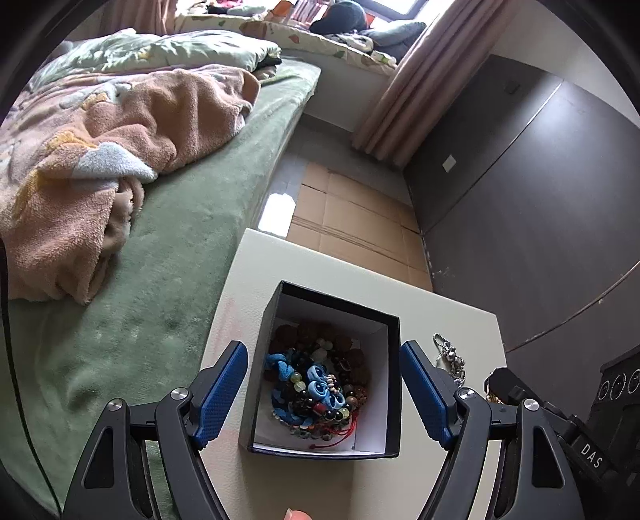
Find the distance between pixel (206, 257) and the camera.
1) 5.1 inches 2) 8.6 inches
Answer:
2)
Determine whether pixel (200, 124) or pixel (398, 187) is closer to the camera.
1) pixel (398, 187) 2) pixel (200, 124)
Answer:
2)
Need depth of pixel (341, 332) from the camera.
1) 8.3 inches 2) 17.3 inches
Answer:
1)
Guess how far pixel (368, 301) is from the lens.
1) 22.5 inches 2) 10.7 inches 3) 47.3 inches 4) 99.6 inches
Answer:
2)
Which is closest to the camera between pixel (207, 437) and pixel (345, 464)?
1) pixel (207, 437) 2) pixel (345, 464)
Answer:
1)
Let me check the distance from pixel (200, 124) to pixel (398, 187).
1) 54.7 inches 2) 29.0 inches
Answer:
1)
